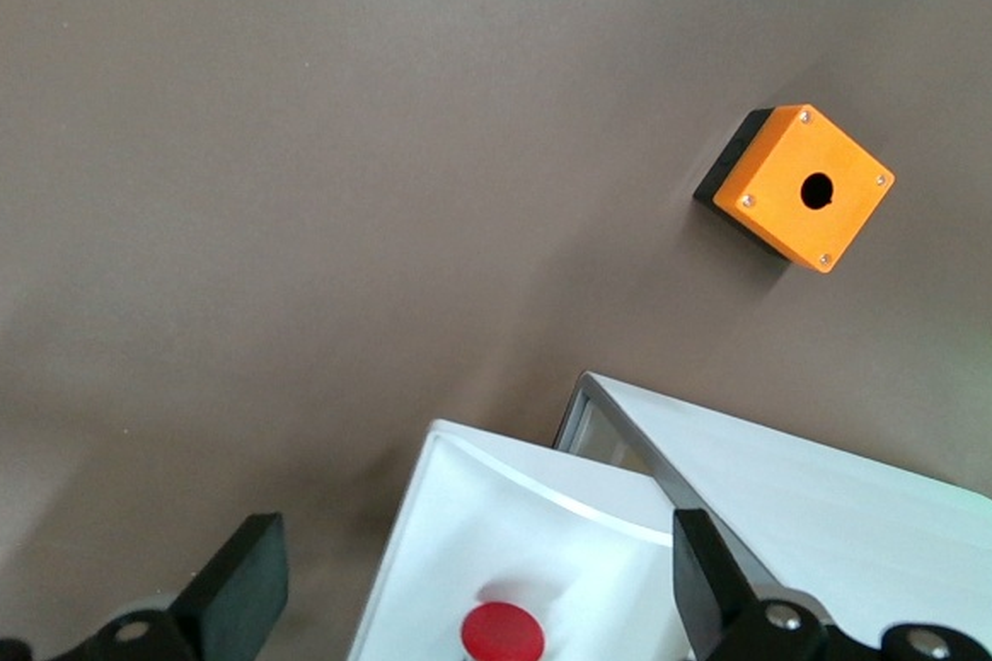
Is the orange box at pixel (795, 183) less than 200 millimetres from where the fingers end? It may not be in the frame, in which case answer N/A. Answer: no
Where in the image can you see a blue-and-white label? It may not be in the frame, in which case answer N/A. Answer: N/A
